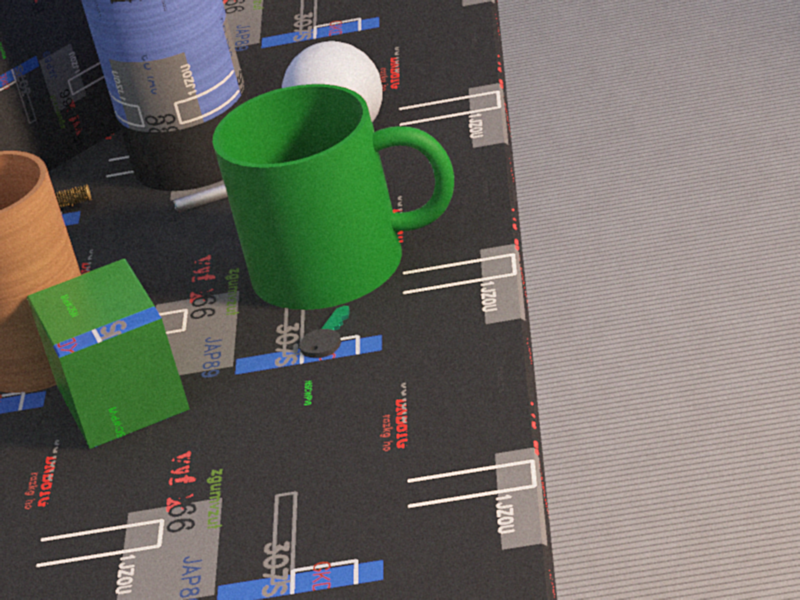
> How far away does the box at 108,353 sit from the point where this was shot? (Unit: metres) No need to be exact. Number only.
1.1
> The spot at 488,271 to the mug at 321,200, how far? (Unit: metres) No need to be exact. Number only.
0.1
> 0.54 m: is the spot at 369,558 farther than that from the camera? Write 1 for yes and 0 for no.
1
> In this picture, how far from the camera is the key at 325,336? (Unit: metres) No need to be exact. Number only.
1.2
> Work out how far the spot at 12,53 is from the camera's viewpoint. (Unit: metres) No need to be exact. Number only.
1.4
